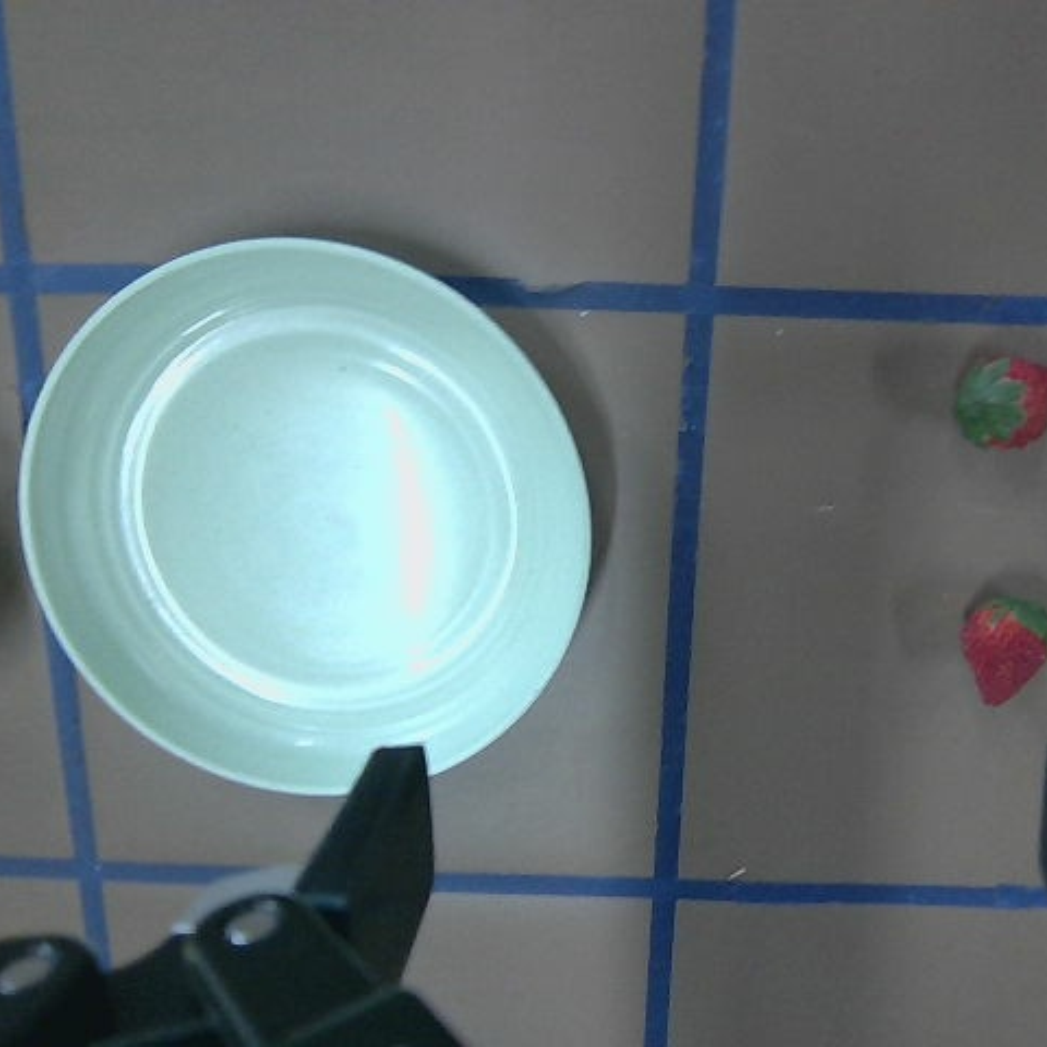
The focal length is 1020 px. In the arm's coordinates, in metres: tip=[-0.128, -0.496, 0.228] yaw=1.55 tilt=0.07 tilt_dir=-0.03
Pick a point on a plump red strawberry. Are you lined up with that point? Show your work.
Plump red strawberry: pixel (1008, 633)
Spot straight below the gripper: (706, 459)
Offset right in the image ≈ 0.108 m
Offset up in the image ≈ -0.060 m
Image right, in the arm's axes = (cos(yaw), sin(yaw)) = (cos(1.55), sin(1.55)) = (0.021, 1.000)
Image up, in the arm's axes = (-sin(yaw), cos(yaw)) = (-1.000, 0.021)
Move = offset right × image right + offset up × image up = 0.108 × (0.021, 1.000) + (-0.060) × (-1.000, 0.021) = (0.062, 0.107) m
Target = tip + move = (-0.128, -0.496) + (0.062, 0.107) = (-0.066, -0.389) m
Length of the move = √(0.062² + 0.107²) = 0.124 m
Lined up (within 0.02 m)? 0.124 ≥ 0.02, so no
